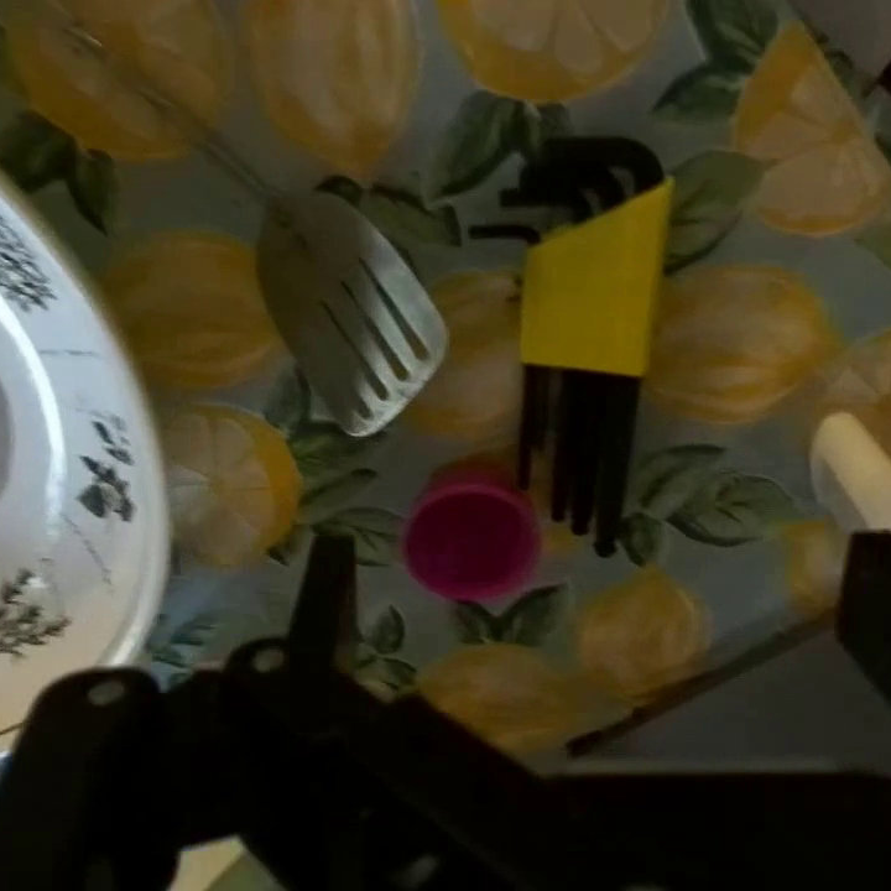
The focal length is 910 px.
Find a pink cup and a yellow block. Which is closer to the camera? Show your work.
Pink cup: at (469, 542), depth ≈ 39.7 cm
Yellow block: at (590, 280), depth ≈ 34.0 cm
Depths: 34.0 < 39.7
Answer: yellow block
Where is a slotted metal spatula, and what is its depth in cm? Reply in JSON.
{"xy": [354, 313], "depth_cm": 35.9}
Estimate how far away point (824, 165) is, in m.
0.33
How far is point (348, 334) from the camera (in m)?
0.36
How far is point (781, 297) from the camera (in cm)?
35.5
